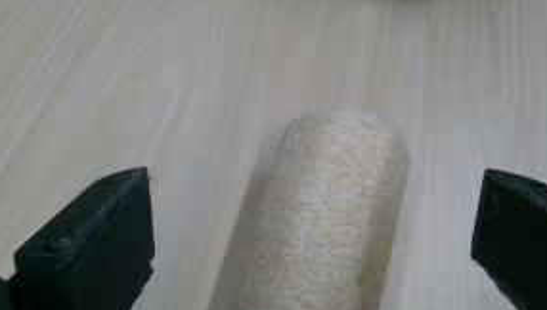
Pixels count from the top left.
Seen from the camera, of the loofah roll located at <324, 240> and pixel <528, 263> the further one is the loofah roll located at <324, 240>.
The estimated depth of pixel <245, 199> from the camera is 18.2 cm.
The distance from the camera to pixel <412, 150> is 19.5 cm.
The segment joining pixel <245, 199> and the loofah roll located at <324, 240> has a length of 6.5 cm.
